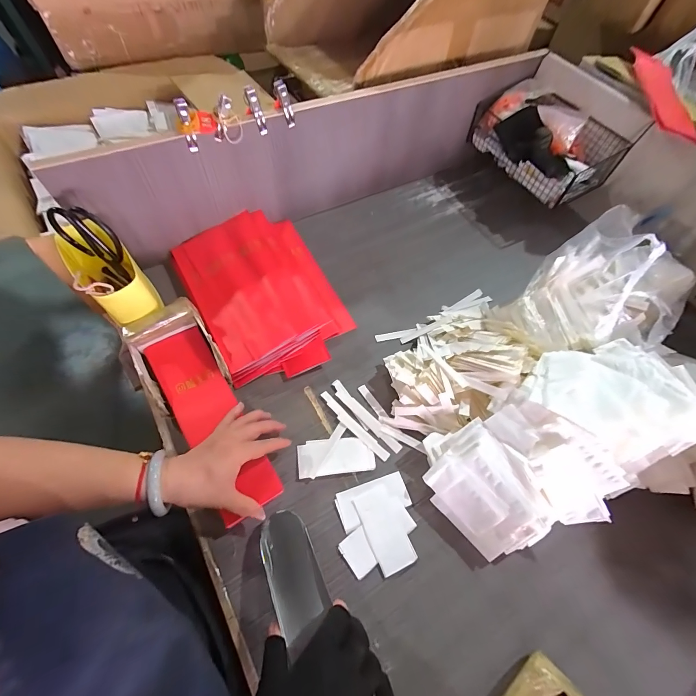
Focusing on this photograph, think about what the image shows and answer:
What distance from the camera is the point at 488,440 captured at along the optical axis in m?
0.405

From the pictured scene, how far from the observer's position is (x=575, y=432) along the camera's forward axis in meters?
0.372

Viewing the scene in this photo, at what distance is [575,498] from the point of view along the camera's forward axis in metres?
0.374

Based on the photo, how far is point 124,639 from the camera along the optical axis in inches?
8.39

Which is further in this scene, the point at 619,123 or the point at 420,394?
the point at 619,123

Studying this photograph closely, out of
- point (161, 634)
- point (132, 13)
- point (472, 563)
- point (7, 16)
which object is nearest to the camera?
point (161, 634)

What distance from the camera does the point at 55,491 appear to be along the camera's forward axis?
305 millimetres

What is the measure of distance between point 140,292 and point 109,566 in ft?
1.082

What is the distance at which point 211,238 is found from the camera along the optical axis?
1.852ft

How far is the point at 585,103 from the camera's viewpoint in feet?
2.044

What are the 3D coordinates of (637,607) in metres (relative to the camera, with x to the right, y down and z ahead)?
(0.371, 0.332, 0.412)

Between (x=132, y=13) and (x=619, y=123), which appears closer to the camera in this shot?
(x=619, y=123)

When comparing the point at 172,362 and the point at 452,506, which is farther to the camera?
the point at 172,362

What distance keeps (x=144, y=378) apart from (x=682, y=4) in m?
2.037

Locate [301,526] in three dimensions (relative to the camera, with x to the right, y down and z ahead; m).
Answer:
(-0.058, 0.219, 0.394)

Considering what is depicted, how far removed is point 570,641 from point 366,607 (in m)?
0.245

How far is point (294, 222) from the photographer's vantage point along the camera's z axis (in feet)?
2.192

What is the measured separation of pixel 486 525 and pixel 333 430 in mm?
226

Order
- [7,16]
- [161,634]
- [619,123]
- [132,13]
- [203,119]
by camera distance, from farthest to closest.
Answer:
1. [7,16]
2. [132,13]
3. [619,123]
4. [203,119]
5. [161,634]

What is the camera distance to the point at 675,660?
0.388 metres

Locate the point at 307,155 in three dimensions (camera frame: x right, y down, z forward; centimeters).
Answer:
(-7.1, -33.8, 56.4)

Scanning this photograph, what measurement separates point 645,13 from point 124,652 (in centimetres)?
218.4

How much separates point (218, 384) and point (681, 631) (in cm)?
67.9
